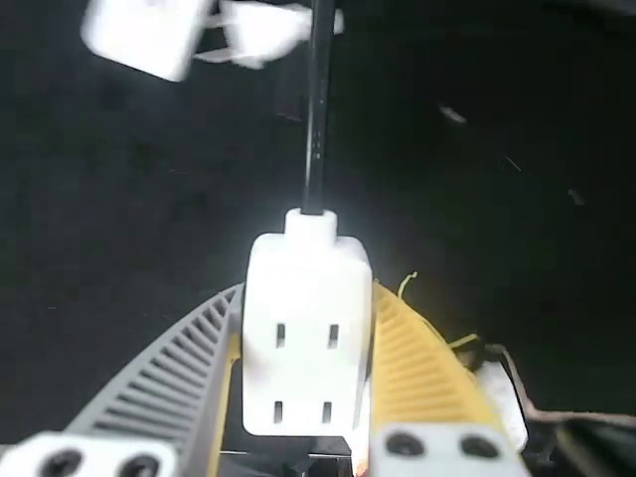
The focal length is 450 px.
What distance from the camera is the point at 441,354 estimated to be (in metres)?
0.101

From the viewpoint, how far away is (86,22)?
184 millimetres

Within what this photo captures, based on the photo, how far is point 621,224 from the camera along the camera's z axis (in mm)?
223

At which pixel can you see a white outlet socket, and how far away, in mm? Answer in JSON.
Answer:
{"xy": [306, 339], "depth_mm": 119}

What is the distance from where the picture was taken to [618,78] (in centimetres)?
19.5

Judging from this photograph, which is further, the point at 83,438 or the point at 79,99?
the point at 79,99

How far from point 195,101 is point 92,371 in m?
0.170

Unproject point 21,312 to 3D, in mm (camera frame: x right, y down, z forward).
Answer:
(-154, 44, 246)

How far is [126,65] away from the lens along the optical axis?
7.53 inches

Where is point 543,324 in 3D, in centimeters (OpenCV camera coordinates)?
(12.9, 5.0, 24.7)

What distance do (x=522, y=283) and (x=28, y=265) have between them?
0.256 metres

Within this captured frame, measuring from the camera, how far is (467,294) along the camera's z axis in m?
0.239

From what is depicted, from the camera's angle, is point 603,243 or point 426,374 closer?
point 426,374

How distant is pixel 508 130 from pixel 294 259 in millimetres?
138

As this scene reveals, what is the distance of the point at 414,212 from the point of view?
0.220 metres

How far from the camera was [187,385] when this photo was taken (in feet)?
0.298

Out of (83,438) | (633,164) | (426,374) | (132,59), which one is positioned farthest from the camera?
(633,164)

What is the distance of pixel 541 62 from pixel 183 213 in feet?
0.568
